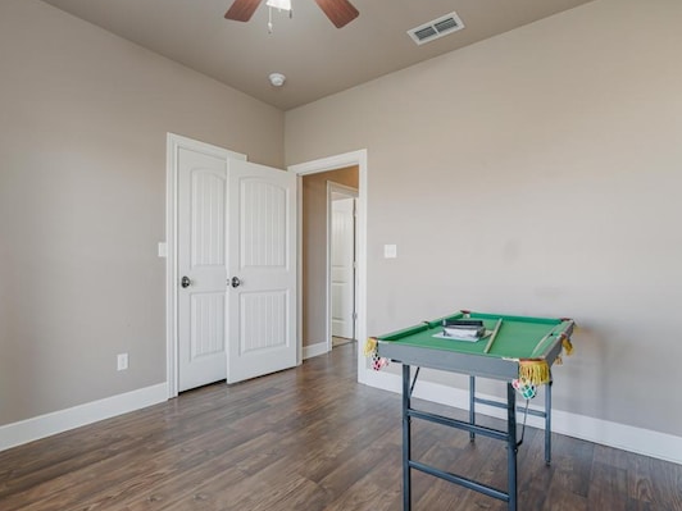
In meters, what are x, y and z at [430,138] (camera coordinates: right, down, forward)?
(0.75, -0.99, 3.19)

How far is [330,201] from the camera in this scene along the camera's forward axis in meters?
4.74

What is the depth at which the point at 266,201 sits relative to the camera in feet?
12.4

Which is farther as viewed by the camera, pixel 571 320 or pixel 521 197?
pixel 521 197

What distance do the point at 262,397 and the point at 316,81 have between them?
9.60 ft

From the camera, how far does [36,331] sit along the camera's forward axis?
231cm

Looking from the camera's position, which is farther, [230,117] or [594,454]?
[230,117]

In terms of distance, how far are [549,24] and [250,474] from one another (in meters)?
3.46

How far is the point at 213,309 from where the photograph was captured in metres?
3.39

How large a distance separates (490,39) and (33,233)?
3518 millimetres

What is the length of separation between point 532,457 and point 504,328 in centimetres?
78

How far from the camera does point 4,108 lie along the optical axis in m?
2.23

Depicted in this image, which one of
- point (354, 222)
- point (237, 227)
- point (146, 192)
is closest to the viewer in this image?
point (146, 192)

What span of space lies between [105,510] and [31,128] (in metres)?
2.32

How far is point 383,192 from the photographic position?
3439 mm

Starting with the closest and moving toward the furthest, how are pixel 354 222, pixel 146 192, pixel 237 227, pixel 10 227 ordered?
pixel 10 227
pixel 146 192
pixel 237 227
pixel 354 222

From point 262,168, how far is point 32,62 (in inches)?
73.8

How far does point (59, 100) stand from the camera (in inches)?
96.9

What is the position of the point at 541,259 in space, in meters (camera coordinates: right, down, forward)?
(1.39, 0.03, 2.62)

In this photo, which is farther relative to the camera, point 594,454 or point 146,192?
point 146,192

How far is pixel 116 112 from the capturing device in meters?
2.76

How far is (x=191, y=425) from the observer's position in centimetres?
255

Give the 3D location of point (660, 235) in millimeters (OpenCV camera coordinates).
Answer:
(1874, -119, 2248)
